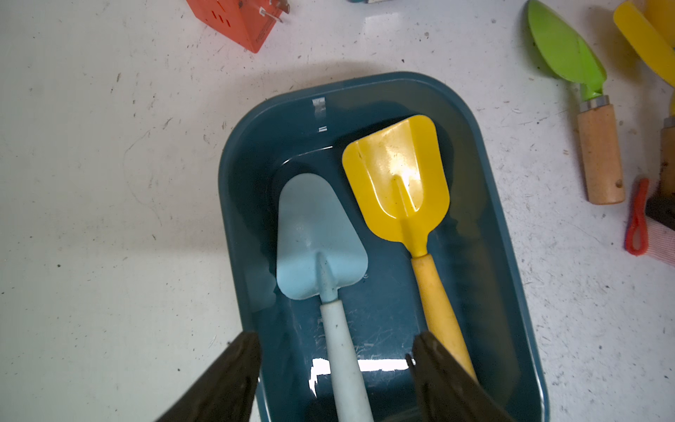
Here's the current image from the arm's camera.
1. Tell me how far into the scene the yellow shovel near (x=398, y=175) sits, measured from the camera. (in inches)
7 inches
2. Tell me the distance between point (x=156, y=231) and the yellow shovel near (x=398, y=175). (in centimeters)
20 centimeters
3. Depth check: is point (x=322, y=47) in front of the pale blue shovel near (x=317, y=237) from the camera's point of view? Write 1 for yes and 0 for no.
0
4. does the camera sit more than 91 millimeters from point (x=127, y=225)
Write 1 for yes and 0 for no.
1
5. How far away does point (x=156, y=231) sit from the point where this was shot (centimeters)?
19 centimeters
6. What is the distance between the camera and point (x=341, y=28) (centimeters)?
22 centimeters
